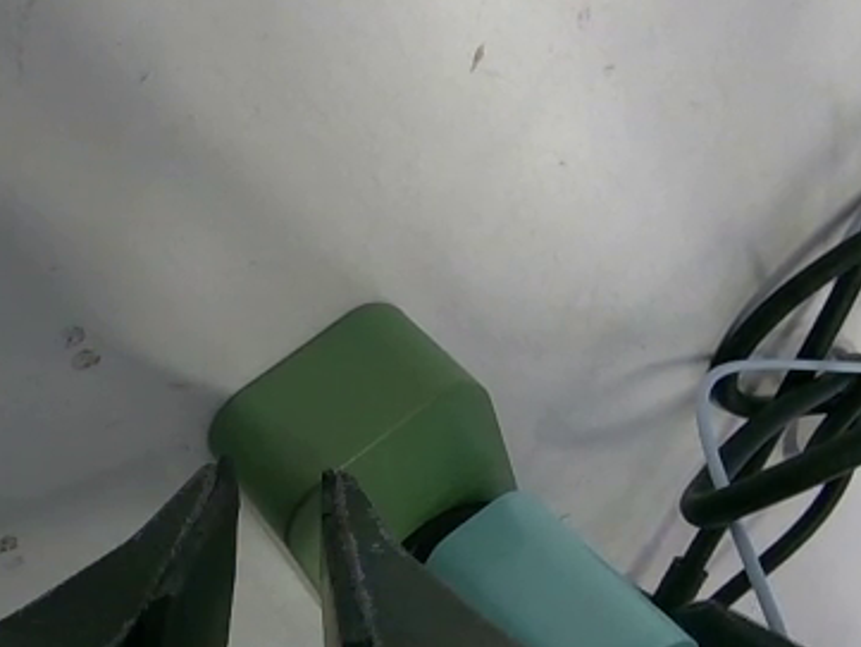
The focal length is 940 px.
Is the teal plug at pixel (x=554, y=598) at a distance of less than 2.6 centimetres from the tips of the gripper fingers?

No

